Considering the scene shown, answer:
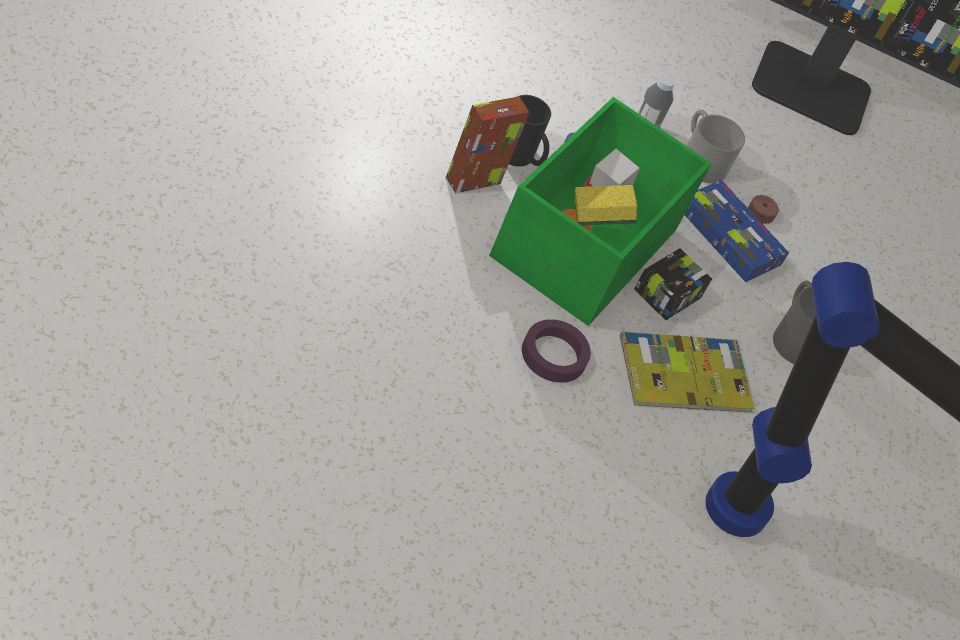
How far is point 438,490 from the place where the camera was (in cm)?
247.9

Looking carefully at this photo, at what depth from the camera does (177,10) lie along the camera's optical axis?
9.688ft

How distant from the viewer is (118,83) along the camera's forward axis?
2809 millimetres

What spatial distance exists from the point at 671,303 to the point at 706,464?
0.287 m

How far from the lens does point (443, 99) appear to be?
299.3cm

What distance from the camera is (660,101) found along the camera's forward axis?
118.07 inches

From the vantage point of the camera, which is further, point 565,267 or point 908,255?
point 908,255

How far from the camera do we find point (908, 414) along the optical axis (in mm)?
2822

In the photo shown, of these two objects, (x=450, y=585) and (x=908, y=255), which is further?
(x=908, y=255)

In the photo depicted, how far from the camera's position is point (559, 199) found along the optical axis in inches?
114.62

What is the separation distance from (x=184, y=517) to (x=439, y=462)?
38.9 centimetres

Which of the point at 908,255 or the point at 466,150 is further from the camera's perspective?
the point at 908,255

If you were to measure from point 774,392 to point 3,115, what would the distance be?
130.7 cm

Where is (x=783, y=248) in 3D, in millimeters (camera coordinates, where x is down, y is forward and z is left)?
(-123, 2935, -520)

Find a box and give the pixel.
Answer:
(487, 144)

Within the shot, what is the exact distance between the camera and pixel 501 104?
2763 millimetres

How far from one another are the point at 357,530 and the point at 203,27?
3.320 ft

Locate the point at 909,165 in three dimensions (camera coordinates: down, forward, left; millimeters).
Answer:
(-291, 3221, -808)
